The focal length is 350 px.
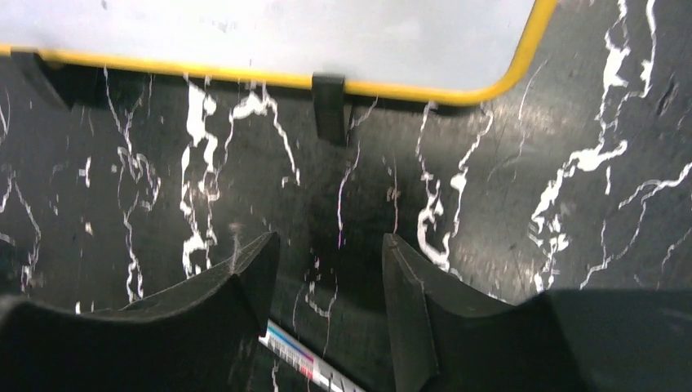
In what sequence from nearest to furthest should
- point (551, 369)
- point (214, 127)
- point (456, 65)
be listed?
point (551, 369)
point (456, 65)
point (214, 127)

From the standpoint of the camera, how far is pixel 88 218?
0.706 feet

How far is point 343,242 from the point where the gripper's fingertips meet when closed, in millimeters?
35

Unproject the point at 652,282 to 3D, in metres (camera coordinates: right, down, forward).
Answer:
(0.136, 0.037, 0.156)

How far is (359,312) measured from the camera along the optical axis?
7.34 inches

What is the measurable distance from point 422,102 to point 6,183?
263mm

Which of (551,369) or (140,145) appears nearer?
(551,369)

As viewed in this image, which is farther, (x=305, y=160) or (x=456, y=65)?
(x=305, y=160)

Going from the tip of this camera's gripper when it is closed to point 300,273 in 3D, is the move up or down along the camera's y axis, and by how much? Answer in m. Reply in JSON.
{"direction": "down", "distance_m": 0.022}

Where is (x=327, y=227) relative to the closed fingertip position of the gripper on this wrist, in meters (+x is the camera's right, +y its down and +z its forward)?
(-0.002, -0.003, 0.035)

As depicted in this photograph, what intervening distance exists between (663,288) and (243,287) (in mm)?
179

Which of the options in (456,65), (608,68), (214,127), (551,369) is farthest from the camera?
(214,127)

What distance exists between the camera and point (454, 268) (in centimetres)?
17.3

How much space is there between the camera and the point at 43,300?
9.11 inches

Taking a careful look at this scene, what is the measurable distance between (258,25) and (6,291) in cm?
25.8

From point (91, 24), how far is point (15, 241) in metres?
0.168

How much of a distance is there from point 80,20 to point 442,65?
0.502 feet

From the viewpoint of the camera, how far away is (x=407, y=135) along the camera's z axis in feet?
0.557

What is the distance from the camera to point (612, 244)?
0.516 ft

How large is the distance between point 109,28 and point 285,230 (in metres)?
0.120

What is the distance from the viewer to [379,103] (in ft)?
0.559

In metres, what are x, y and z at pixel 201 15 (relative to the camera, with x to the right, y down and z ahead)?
(-0.055, -0.069, 0.132)

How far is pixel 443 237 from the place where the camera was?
17.2cm

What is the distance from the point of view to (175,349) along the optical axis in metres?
0.060

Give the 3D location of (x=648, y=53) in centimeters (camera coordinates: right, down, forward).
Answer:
(12.5, -6.1, 14.5)

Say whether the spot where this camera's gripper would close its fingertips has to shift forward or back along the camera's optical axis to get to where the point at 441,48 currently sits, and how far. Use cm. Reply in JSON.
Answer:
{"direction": "back", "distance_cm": 2.9}

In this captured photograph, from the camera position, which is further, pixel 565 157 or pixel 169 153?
pixel 169 153
